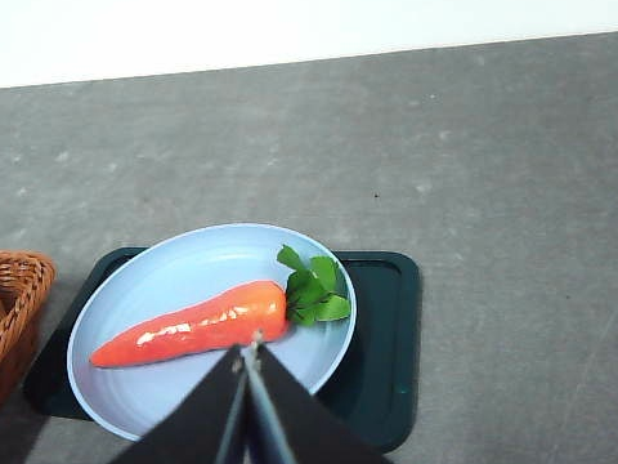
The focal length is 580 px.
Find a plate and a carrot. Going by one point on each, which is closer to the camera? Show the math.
Plate: at (195, 264), depth ≈ 46.0 cm
Carrot: at (224, 320), depth ≈ 38.0 cm
Compare the depths: 38.0 < 46.0
Closer: carrot
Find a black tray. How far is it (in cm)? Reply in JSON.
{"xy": [370, 391], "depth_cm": 35.8}
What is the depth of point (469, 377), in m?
0.357
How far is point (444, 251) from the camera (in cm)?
44.0
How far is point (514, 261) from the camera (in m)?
0.419
